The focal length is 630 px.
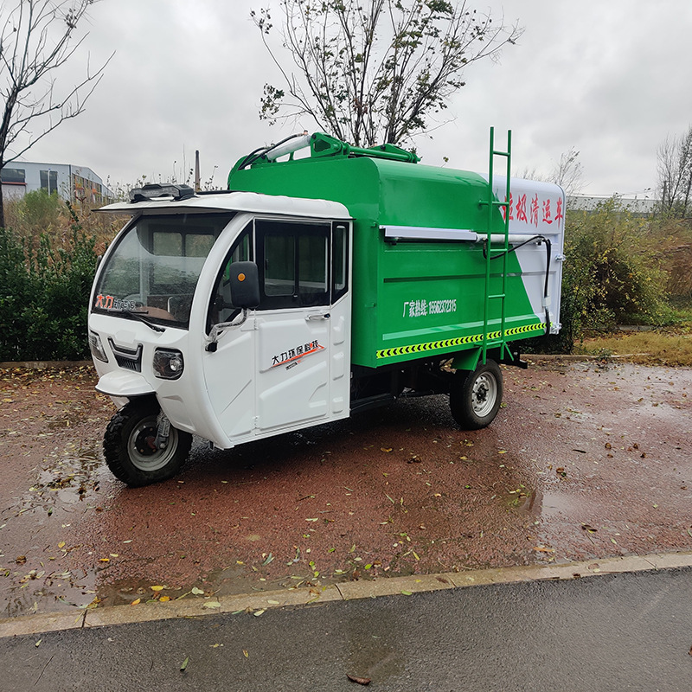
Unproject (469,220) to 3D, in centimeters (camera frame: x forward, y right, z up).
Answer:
(645, 127, 129)

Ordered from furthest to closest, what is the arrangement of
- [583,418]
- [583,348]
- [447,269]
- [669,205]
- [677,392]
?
[669,205] > [583,348] > [677,392] > [583,418] > [447,269]

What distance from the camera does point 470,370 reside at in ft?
22.6

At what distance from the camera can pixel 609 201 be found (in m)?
15.2

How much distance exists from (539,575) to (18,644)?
310cm

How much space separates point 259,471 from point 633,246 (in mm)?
12541

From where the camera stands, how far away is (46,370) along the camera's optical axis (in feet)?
29.8

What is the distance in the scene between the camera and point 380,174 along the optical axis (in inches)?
214

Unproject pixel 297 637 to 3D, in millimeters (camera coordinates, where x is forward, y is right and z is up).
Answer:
(3400, -265, -1583)

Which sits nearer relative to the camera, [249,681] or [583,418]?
[249,681]

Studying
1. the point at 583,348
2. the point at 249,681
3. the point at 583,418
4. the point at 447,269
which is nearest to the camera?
the point at 249,681

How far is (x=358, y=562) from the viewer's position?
420cm

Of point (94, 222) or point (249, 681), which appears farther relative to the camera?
point (94, 222)

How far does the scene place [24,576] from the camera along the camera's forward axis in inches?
154

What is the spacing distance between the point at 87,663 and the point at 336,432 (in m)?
3.95

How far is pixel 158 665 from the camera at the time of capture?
10.4ft

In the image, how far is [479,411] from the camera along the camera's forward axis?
7.27 metres

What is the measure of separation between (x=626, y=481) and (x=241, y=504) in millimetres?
3507

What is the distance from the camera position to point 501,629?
356 centimetres

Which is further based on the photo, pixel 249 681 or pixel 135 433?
pixel 135 433

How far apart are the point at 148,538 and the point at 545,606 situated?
105 inches

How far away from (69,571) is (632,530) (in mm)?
4047

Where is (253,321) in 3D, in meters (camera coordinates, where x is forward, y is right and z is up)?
(4.89, -0.72, 0.19)
